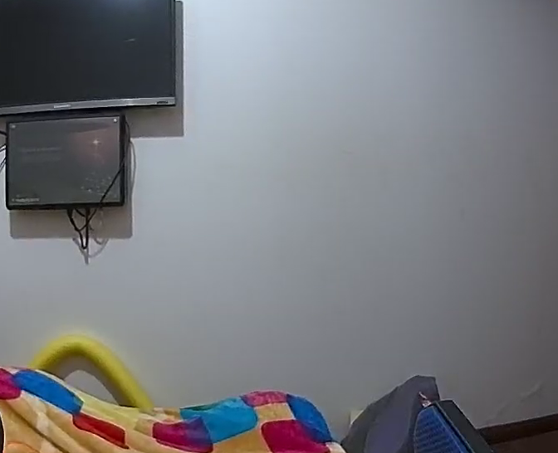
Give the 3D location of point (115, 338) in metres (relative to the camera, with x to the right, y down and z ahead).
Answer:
(-0.541, 0.372, 1.624)

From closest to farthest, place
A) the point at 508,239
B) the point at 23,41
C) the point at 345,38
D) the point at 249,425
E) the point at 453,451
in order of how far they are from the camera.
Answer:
the point at 453,451 < the point at 249,425 < the point at 23,41 < the point at 345,38 < the point at 508,239

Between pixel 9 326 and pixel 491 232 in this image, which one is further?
pixel 491 232

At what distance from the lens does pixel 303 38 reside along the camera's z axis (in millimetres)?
1705

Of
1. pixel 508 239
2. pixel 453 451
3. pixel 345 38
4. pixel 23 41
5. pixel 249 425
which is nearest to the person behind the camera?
pixel 453 451

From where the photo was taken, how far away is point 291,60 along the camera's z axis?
1.70 meters

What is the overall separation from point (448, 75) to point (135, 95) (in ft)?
3.72

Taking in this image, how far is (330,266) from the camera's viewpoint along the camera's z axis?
5.722 feet

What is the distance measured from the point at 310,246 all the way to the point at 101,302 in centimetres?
72.1

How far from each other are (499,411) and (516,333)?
0.33 meters

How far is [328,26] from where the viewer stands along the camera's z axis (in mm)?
1720

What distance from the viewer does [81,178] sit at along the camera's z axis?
151.7cm

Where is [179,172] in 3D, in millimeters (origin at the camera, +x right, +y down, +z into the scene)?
(-320, -176, 1646)

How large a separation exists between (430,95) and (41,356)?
1.65 meters

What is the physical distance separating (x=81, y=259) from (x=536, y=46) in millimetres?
1980

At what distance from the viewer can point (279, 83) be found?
169.4 centimetres

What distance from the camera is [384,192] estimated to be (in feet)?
5.81

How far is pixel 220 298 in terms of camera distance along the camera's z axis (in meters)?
1.68

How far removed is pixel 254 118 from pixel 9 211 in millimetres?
881

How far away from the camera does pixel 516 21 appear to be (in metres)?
1.86

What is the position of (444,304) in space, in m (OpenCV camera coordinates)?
(0.623, 0.280, 1.832)

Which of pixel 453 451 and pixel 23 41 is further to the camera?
pixel 23 41

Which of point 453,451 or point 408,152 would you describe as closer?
point 453,451
